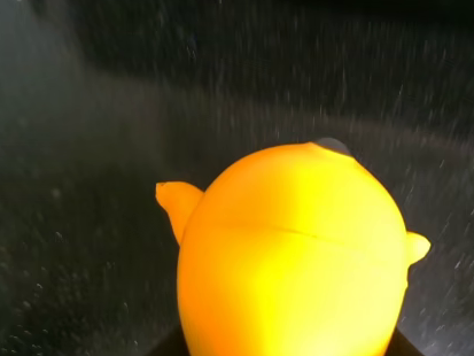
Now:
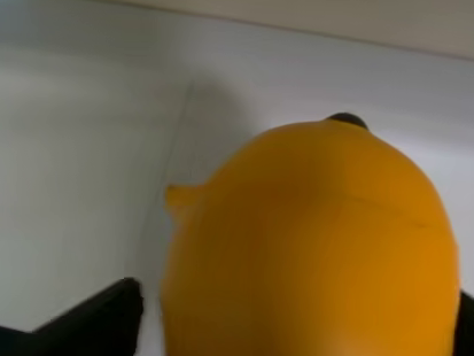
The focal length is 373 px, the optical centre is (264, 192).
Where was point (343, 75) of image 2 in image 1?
out of view
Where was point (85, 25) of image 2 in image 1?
out of view
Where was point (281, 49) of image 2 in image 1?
out of view
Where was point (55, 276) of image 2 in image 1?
out of view
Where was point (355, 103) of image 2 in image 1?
out of view
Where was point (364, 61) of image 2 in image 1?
out of view
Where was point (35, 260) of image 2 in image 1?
out of view
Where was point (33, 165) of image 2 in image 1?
out of view
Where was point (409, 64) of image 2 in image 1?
out of view
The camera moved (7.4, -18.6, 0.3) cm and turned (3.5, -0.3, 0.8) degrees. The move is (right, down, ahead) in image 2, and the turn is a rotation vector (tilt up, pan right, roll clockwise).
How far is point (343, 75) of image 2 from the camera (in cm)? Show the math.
In image 1: out of view, so can't triangulate
Depth by eye ≈ 23.0 cm
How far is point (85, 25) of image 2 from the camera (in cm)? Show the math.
In image 1: out of view, so can't triangulate
Depth by eye ≈ 24.4 cm
